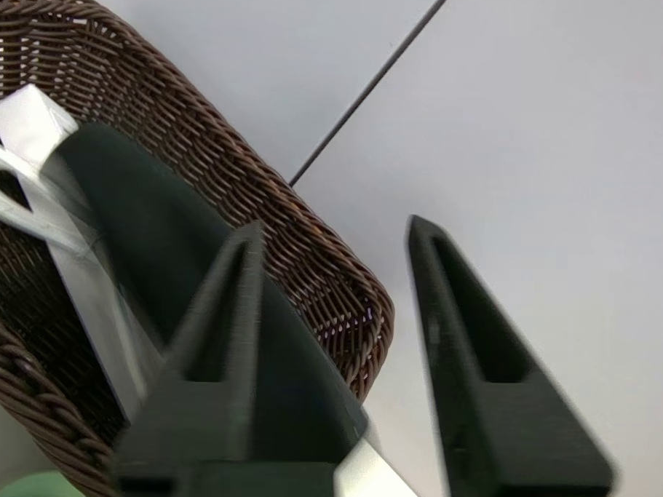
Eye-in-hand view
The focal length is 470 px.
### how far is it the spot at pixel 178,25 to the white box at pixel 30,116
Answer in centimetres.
11 centimetres

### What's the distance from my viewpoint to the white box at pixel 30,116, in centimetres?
26 centimetres

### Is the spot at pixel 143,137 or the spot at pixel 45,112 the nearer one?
The spot at pixel 45,112

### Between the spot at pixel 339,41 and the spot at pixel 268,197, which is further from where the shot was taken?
The spot at pixel 268,197

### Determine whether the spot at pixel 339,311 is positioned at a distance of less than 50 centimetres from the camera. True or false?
True

